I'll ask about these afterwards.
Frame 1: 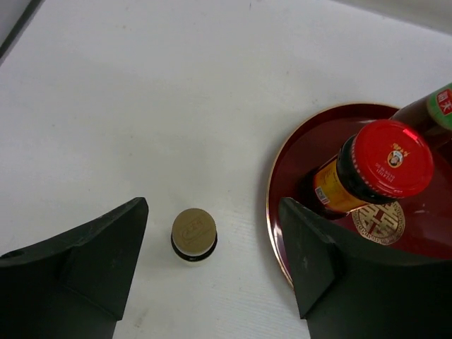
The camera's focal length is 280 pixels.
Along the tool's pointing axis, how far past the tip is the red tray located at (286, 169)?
Depth-wise, along the approach, the red tray located at (286, 169) lies in front of the fingers by 14.4 cm.
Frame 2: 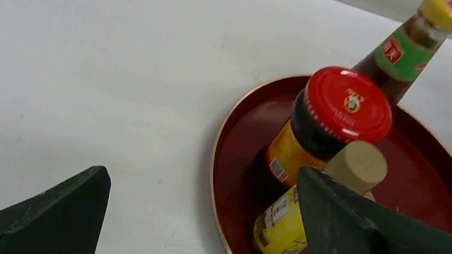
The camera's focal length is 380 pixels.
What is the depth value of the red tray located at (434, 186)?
The red tray located at (434, 186) lies at roughly 42.9 cm from the camera.
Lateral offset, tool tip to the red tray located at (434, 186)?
The TCP must translate sideways to align with the red tray located at (434, 186), by 25.7 cm to the right.
